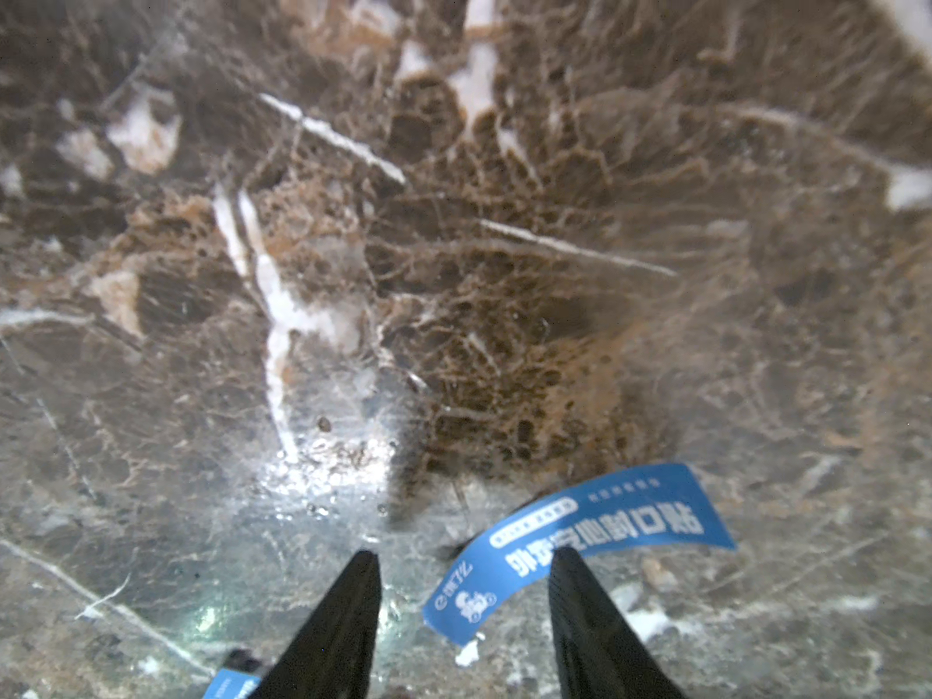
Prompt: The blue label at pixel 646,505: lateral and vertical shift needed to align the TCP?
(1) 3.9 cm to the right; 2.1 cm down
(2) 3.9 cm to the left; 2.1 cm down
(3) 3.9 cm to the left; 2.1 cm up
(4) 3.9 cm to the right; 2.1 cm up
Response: (4) 3.9 cm to the right; 2.1 cm up

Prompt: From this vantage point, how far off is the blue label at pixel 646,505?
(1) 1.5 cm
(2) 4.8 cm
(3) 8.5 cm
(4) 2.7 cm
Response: (3) 8.5 cm

